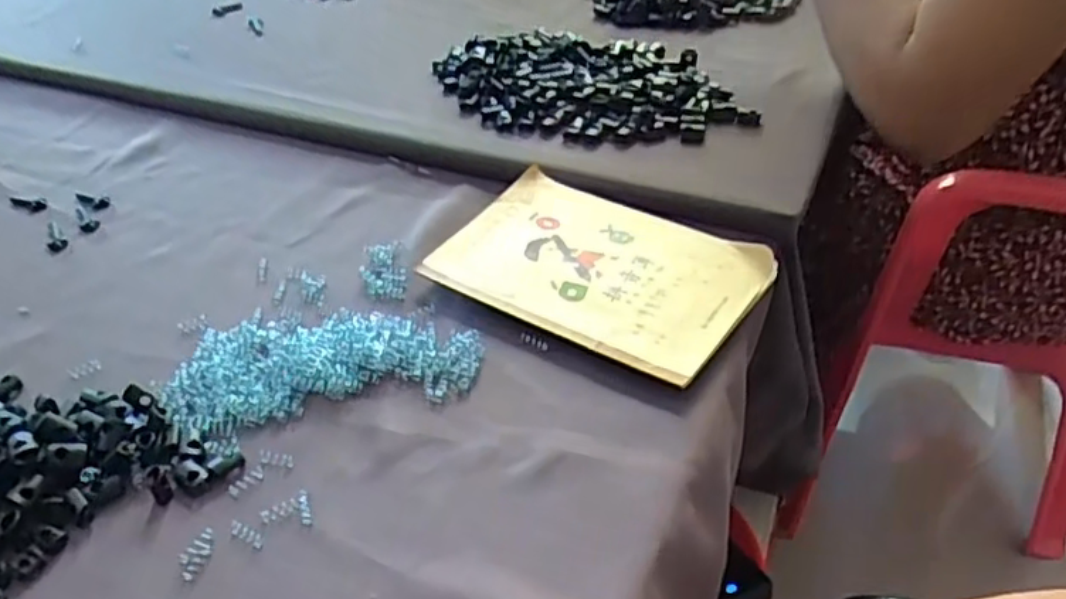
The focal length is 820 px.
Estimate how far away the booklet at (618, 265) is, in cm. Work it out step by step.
Edge pixels: (416, 270), (775, 259)
Real span ≈ 24.5 cm
Apparent span = √((775 − 416)² + (270 − 259)²) = 359 px
Distance from the camera = focal length × real span / apparent span = 820 × 24.5 / 359 = 56.0 cm
